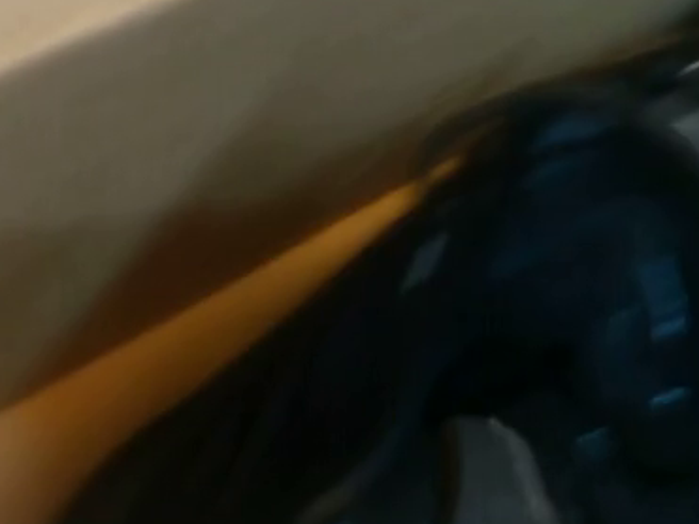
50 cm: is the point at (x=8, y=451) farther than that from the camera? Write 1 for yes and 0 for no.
0

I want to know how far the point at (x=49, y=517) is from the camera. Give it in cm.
roughly 22.8 cm

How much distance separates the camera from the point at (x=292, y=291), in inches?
roughly 10.2 in

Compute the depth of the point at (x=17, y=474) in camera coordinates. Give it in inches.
roughly 9.1 in

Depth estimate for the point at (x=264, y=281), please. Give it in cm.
roughly 25.9 cm

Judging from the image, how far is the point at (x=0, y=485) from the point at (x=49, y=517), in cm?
roughly 1.2 cm

